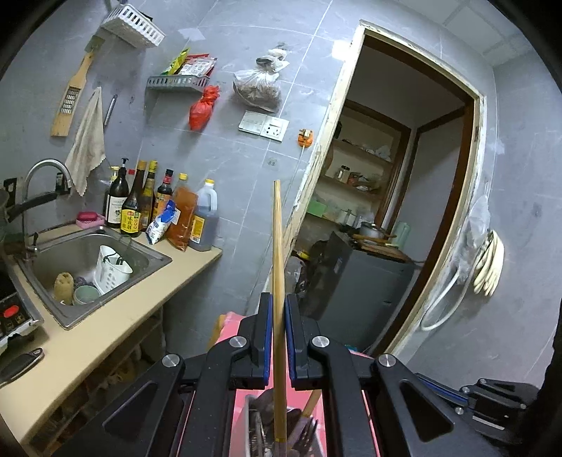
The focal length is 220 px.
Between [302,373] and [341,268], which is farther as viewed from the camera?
[341,268]

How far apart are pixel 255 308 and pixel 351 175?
1583 mm

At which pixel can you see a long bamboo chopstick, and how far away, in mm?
(278, 239), 145 mm

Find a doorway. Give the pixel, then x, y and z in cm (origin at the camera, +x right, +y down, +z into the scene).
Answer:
[404, 211], at (103.7, -27.4, 154.0)

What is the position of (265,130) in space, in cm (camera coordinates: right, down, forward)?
(-4.4, -40.5, 69.4)

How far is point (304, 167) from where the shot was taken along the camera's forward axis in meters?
0.726

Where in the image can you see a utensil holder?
(272, 429)

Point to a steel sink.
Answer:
(88, 260)

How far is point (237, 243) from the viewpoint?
812 mm

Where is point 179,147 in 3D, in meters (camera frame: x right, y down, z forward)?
(-0.394, -0.393, 0.741)

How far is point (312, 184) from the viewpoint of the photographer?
29.85 inches

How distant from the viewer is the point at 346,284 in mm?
1173

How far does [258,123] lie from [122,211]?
0.566 m

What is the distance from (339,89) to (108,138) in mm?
888

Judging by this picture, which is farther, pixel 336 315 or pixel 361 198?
pixel 361 198

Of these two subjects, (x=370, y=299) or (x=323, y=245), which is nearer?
(x=370, y=299)

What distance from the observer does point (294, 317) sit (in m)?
0.093

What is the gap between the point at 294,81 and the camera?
24.98 inches

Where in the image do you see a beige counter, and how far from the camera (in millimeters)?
[116, 316], 315 millimeters

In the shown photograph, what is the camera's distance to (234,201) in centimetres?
77.5

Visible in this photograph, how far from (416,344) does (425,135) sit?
1637 millimetres

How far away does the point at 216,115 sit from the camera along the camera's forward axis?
2.286ft
